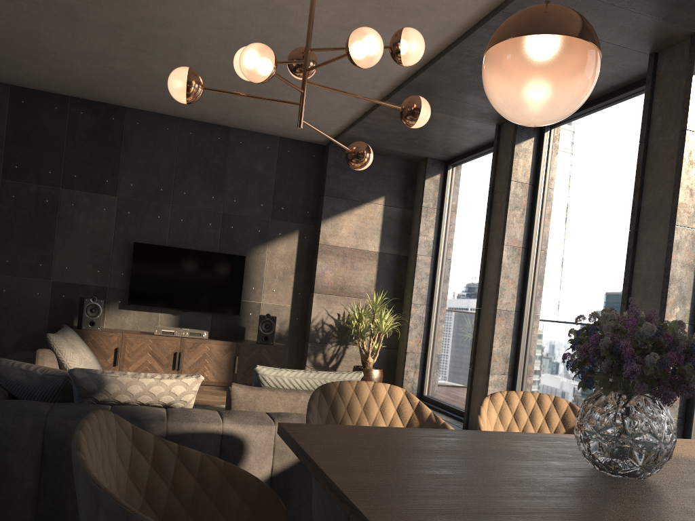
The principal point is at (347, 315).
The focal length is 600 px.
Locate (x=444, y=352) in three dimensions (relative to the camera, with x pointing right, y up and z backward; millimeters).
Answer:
(1148, -436, -7066)

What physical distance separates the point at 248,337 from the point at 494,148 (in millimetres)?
3559

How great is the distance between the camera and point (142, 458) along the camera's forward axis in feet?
4.26

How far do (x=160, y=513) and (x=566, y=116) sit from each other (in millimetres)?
1214

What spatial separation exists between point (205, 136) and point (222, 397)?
3.07m

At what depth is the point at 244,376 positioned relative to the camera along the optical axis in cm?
678

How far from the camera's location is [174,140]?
6921mm

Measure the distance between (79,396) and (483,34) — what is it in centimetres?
341

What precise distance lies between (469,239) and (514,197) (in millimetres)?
1256

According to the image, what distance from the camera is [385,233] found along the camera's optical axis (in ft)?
24.9

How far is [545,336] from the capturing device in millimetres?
5317

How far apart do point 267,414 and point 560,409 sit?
3.96ft

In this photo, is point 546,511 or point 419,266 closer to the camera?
point 546,511

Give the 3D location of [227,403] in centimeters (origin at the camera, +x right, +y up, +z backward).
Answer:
(-54, -39, -267)

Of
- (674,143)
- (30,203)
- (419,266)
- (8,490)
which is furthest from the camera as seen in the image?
(419,266)

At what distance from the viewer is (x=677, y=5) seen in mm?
3447

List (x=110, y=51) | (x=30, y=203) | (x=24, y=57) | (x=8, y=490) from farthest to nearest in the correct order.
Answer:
(x=30, y=203) → (x=24, y=57) → (x=110, y=51) → (x=8, y=490)

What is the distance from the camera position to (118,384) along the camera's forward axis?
2407 mm

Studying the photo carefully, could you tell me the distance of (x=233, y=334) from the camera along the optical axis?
723cm

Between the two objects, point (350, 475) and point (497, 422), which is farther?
point (497, 422)

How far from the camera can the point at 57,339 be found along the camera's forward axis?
130 inches

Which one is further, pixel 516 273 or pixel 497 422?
pixel 516 273

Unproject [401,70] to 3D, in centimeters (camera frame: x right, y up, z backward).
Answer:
(44, 201, -492)
